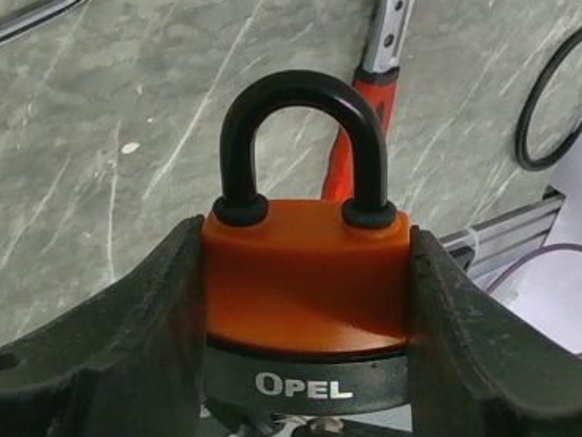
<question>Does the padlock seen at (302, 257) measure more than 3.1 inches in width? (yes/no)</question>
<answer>No</answer>
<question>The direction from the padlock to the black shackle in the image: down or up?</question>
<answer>Up</answer>
